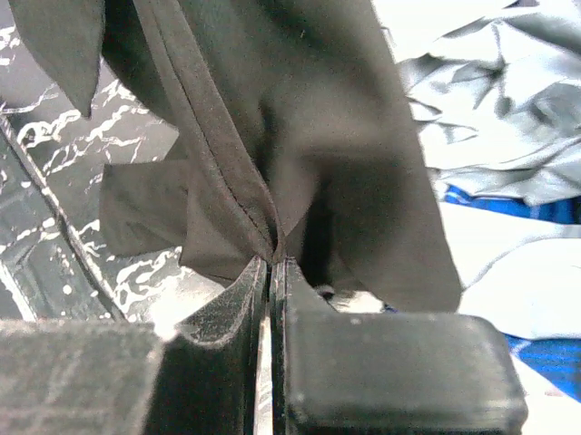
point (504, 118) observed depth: 37 cm
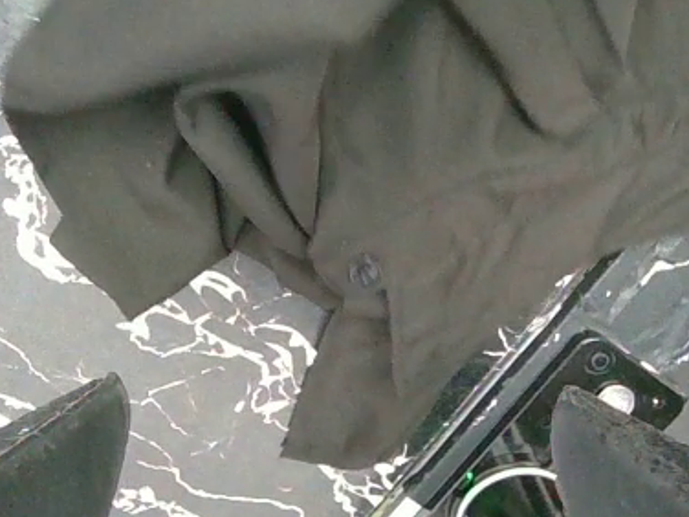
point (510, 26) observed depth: 28 cm
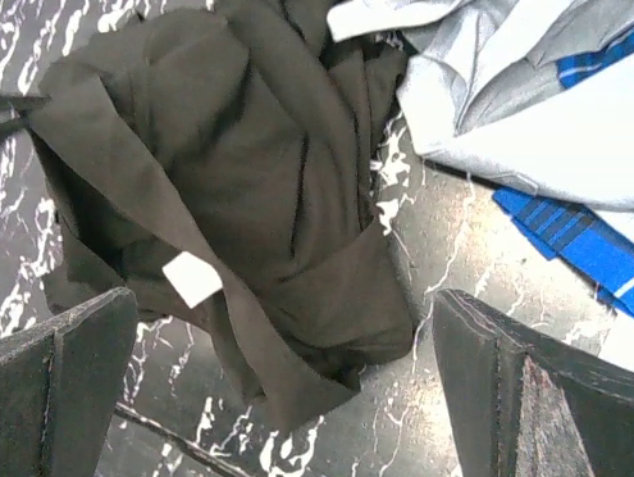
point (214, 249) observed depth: 35 cm
